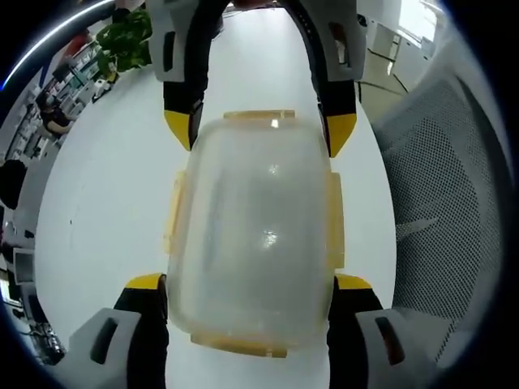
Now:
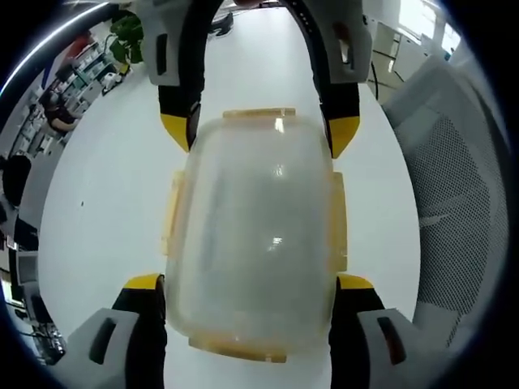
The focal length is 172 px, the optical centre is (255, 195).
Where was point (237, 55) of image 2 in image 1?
[217, 65]
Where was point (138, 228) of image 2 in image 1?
[117, 254]
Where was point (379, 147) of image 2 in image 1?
[359, 177]
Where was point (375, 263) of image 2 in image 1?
hidden
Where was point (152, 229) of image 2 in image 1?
[127, 257]
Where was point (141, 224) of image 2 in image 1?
[119, 250]
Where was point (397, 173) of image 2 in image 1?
[377, 209]
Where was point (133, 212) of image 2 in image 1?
[112, 238]
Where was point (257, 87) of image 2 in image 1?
[229, 106]
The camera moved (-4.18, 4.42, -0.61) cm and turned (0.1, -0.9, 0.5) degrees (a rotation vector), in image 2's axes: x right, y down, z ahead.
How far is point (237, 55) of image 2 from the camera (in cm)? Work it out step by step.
Match in image 1: (217, 65)
Lens distortion: too large to triangulate
Estimated depth ≈ 32.5 cm
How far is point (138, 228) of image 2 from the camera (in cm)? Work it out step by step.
Match in image 1: (117, 254)
Lens distortion: too large to triangulate
Estimated depth ≈ 19.0 cm
